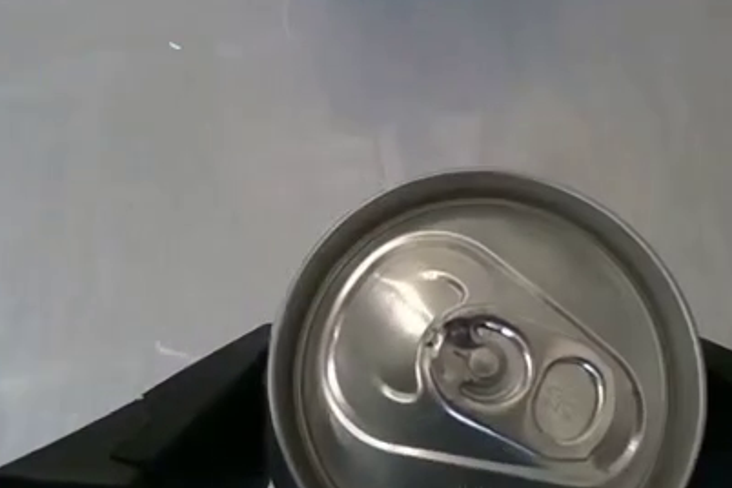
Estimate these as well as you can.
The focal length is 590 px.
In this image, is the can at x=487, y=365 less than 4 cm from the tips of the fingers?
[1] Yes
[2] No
[1]
